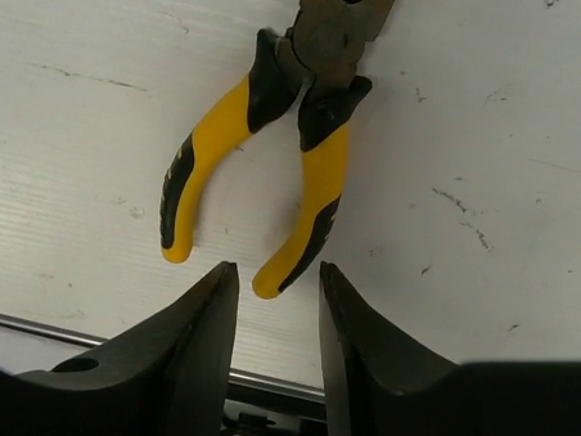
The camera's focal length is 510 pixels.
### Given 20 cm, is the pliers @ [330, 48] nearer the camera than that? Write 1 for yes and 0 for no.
1

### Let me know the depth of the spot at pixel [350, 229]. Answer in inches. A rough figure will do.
The camera is 7 in from the spot at pixel [350, 229].

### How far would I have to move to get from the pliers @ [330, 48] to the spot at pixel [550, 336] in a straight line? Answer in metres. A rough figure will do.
It comes to 0.16 m.

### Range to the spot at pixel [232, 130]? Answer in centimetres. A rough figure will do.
Roughly 15 cm.

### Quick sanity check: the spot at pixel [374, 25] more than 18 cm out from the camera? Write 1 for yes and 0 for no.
0

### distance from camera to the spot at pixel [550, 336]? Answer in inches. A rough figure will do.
8 in, roughly.

